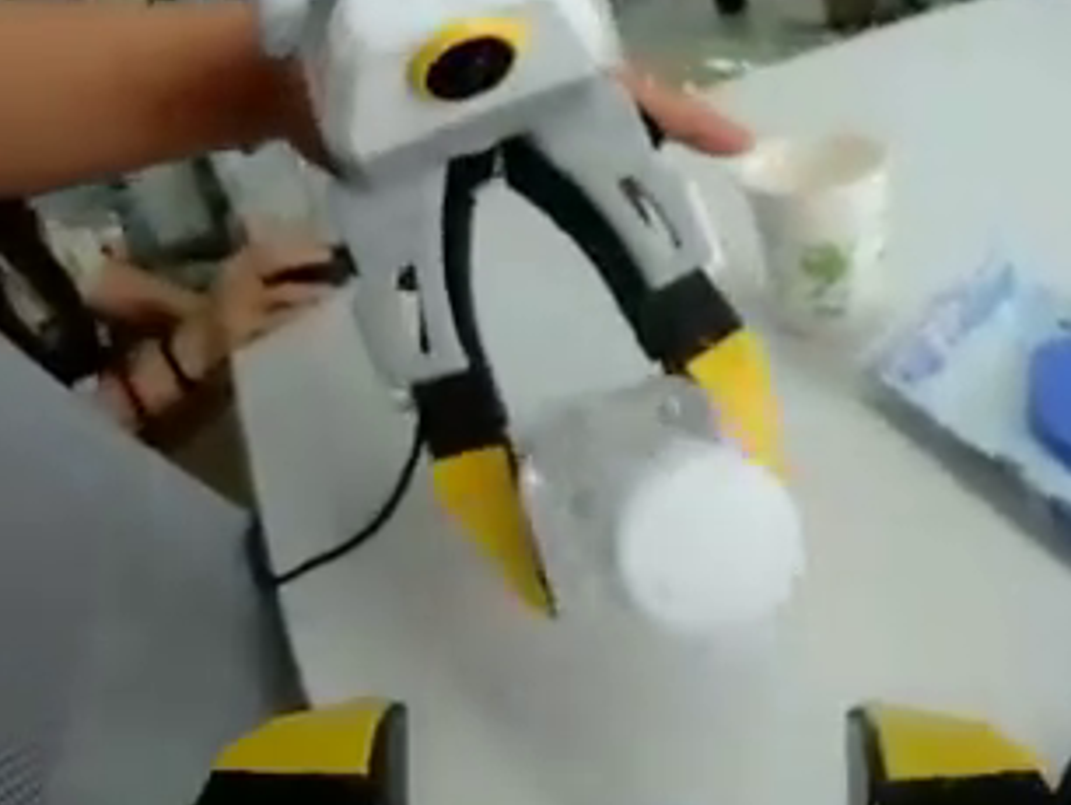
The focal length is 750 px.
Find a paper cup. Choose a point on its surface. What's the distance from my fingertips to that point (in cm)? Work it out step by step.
Where the fingertips would meet: at (680, 692), depth ≈ 12.8 cm
Paper cup: at (831, 246), depth ≈ 30.9 cm
Ahead = object depth − fingertip depth = 30.9 − 12.8 = 18.1 cm
Right of the fingertips ≈ 8.1 cm
Down from the fingertips ≈ -11.7 cm
Distance = √(ahead² + right² + down²) = √(18.1² + 8.1² + (-11.7)²) = 23.0 cm
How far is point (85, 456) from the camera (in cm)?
26.0
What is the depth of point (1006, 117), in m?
0.514
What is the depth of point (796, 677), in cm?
21.2
